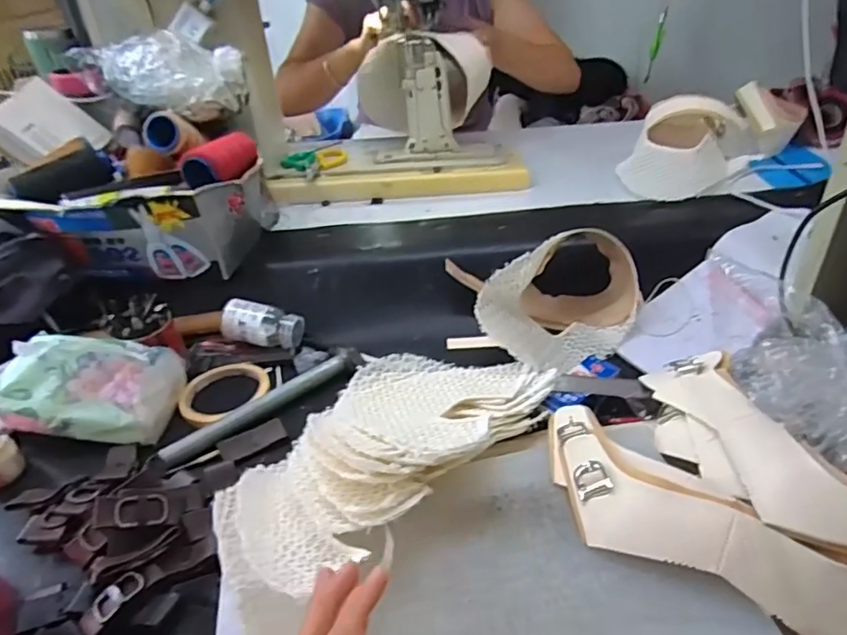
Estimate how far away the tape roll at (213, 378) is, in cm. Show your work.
Opposite edges: (180, 414), (264, 368)
Real size: about 10.6 cm
Apparent size = sqrt((264 - 180)^2 + (414 - 368)^2) = 96 px
Focal length: about 570 px
Distance from the camera = focal length * real size / apparent size = 570 * 10.6 / 96 = 62.9 cm
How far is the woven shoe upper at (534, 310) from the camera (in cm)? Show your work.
Opposite edges: (475, 317), (638, 277)
Real size: about 19.5 cm
Apparent size = sqrt((638 - 475)^2 + (317 - 277)^2) = 168 px
Distance from the camera = focal length * real size / apparent size = 570 * 19.5 / 168 = 66.2 cm
